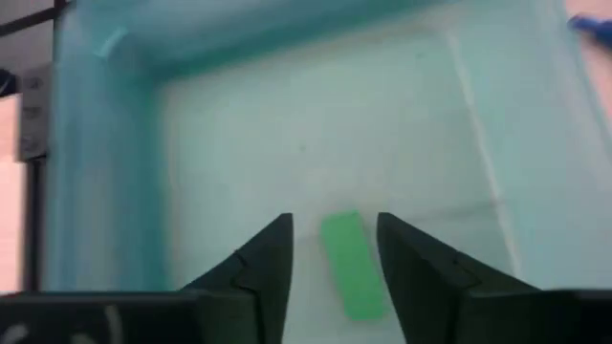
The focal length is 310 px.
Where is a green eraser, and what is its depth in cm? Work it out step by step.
Location: (351, 265)
Opposite edges: (337, 213), (369, 319)
Size in the image = sqrt((369 - 337)^2 + (319 - 213)^2) = 111 px
True size ≈ 5.3 cm
Distance from the camera = focal length * true size / size in the image = 310 * 5.3 / 111 = 14.8 cm
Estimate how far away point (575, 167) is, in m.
0.144
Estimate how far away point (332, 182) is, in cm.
16.4
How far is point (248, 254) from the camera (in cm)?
7.3
